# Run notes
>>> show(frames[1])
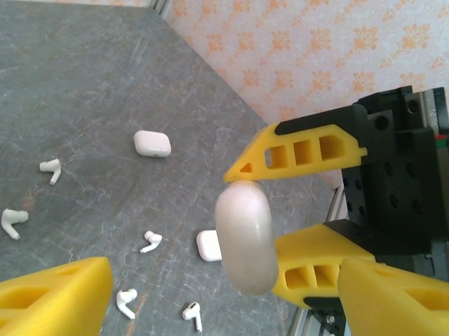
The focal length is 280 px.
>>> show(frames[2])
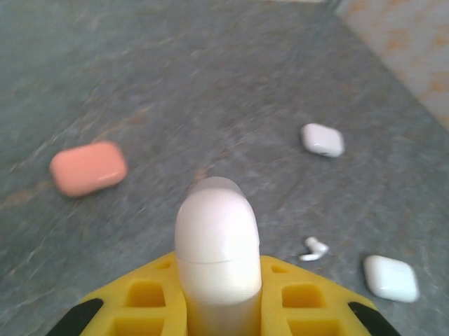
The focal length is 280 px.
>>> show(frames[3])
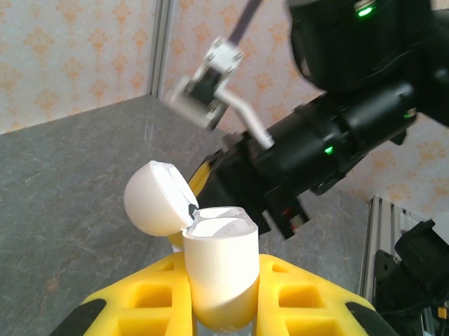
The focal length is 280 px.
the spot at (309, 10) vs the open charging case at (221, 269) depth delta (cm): 7.9
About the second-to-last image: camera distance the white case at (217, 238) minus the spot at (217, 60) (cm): -35.8
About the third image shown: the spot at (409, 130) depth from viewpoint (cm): 61.3
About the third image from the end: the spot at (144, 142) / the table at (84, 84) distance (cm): 14.8
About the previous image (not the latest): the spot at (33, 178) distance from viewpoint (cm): 24.4
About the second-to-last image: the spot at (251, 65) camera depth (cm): 44.4
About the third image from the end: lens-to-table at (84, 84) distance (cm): 45.3
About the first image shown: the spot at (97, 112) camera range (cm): 43.4
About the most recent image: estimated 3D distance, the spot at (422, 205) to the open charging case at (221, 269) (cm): 77.2
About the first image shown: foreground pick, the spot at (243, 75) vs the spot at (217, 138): spot at (217, 138)
